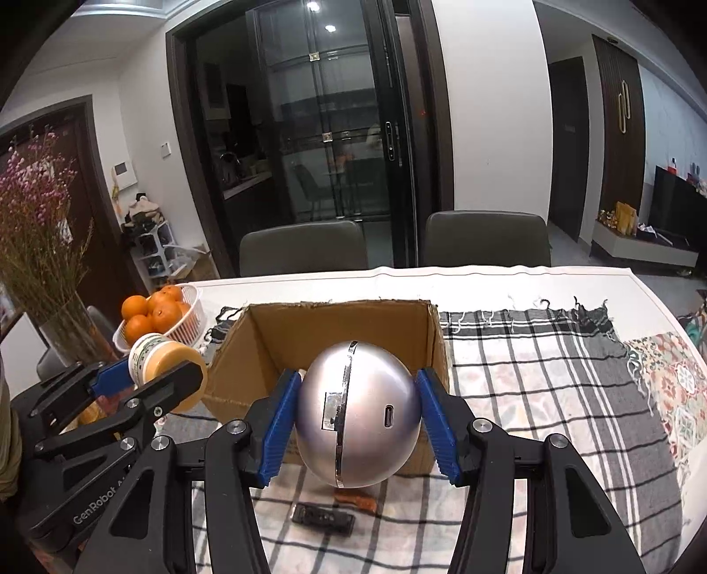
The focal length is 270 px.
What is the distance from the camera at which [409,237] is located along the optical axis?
158.9 cm

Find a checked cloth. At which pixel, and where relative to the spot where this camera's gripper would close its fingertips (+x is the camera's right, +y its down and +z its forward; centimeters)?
(530,353), offset (28.9, 4.7, 25.5)

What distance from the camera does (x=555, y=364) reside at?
0.354 metres

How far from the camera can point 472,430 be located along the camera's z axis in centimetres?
7.3

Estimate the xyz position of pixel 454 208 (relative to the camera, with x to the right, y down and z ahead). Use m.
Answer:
(0.512, -0.508, 1.314)

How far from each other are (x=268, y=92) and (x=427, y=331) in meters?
1.561

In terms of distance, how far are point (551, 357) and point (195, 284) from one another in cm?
93.7

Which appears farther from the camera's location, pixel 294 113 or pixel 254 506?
pixel 294 113

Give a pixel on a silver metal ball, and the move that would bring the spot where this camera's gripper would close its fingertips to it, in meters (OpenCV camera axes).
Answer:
[358, 411], offset (-0.001, 0.003, -0.035)

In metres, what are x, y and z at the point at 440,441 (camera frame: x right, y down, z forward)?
(0.028, 0.046, 0.080)

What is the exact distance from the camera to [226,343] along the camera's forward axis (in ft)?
0.917

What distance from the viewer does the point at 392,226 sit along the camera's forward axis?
1.542 m

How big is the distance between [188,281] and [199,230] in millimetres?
360

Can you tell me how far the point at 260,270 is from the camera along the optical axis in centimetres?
73.6

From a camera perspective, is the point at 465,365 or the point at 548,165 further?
the point at 548,165

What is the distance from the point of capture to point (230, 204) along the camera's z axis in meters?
1.762

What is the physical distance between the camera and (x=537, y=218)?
615 millimetres

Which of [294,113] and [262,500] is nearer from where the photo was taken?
[262,500]

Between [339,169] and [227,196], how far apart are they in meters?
0.986
